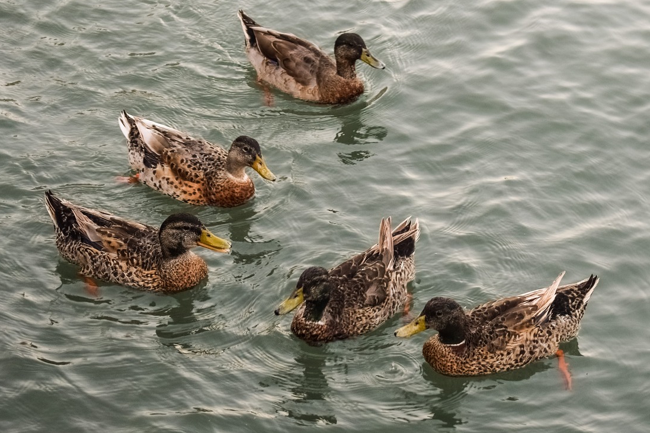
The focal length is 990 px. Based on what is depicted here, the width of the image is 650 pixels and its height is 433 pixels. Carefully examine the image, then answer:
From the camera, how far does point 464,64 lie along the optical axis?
1462 centimetres

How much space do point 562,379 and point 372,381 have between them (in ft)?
6.18

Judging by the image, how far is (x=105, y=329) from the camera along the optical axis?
33.4ft

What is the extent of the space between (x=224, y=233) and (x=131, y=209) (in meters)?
1.24

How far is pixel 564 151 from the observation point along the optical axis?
42.3ft

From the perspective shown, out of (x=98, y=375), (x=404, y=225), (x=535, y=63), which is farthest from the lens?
(x=535, y=63)

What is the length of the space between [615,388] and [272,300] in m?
3.61

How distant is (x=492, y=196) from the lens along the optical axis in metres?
12.2

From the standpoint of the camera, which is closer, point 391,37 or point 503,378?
point 503,378

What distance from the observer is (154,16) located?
617 inches

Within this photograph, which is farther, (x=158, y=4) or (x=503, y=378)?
(x=158, y=4)

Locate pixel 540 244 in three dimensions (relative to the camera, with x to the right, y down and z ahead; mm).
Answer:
(2462, 319, 11409)

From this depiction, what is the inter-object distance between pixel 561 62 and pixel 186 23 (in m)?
5.75

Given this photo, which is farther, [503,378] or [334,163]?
[334,163]

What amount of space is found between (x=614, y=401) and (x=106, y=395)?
4794 mm

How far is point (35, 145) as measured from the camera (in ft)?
42.1

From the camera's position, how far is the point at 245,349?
997cm

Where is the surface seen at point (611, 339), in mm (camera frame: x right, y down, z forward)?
(2937, 1265, 10238)

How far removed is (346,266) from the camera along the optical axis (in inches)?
422

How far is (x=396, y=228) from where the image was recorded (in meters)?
11.4

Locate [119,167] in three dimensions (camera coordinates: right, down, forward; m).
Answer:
(-2.64, -0.63, 12.78)

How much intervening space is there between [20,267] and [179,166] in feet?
7.76

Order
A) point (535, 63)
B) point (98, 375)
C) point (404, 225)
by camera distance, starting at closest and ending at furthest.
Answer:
1. point (98, 375)
2. point (404, 225)
3. point (535, 63)
